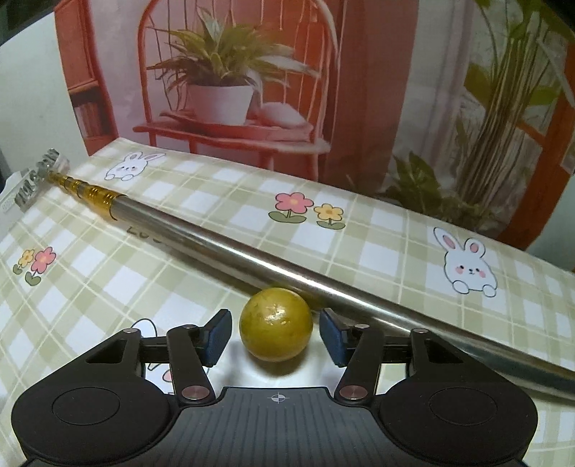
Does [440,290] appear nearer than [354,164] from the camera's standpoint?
Yes

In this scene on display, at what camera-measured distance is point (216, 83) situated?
429mm

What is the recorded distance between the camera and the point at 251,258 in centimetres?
20.4

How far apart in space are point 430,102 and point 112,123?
2.384 feet

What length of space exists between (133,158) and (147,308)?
0.292m

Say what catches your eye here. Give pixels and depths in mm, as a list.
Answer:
- pole (252, 257): 205 mm
- cloth (216, 273): 226 mm
- single fruit (276, 329): 155 mm

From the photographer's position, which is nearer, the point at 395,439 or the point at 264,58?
the point at 395,439

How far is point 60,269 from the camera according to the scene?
0.731 ft

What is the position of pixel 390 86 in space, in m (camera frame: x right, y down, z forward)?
(0.182, -0.265, 0.344)

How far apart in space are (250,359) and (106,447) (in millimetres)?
151

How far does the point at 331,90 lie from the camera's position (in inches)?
15.24

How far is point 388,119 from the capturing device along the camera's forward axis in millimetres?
388

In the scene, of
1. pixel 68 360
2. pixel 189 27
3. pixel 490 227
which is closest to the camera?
pixel 68 360

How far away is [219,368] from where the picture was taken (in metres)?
0.173

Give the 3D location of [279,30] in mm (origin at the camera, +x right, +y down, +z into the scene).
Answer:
(5, -356, 325)

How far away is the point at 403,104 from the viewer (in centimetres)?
35.9

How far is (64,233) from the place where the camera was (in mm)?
259

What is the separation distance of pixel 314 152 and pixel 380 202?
22.7 centimetres
